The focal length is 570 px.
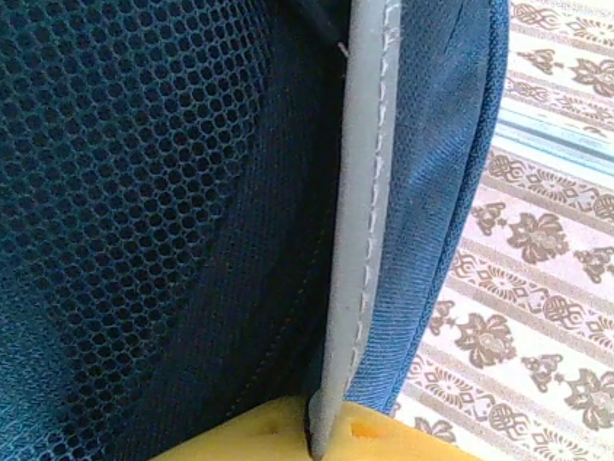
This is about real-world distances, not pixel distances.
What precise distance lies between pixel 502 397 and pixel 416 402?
0.10 metres

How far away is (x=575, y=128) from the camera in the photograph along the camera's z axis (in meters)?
0.68

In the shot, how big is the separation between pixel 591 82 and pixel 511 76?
0.09 m

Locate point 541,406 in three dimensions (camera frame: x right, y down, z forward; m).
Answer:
(0.267, 0.200, 0.646)

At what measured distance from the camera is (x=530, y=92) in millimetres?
662

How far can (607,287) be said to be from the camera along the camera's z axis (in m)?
0.66

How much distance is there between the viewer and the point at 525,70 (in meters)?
0.63

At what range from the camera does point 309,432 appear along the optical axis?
0.255ft

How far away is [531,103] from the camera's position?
2.233ft

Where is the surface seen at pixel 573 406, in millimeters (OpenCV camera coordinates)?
(299, 197, 636)

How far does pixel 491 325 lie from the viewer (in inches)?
27.11

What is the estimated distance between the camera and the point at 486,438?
0.66 meters

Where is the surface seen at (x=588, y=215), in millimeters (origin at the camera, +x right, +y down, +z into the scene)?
(342, -18, 686)

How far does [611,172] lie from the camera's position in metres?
0.68

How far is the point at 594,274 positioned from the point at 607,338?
75mm
